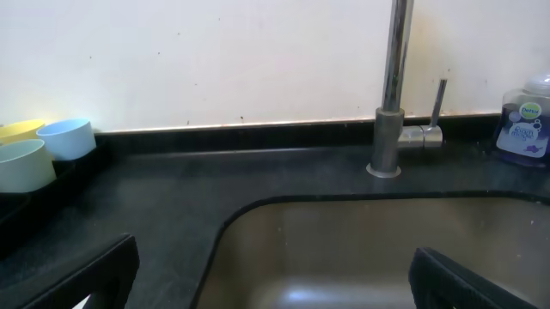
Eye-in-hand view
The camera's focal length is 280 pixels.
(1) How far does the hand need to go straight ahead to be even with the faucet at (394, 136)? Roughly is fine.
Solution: roughly 28 cm
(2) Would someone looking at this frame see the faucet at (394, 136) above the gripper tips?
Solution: yes
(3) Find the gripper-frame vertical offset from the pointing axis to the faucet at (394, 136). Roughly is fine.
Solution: 8 cm down
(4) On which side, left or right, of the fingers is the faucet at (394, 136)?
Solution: right
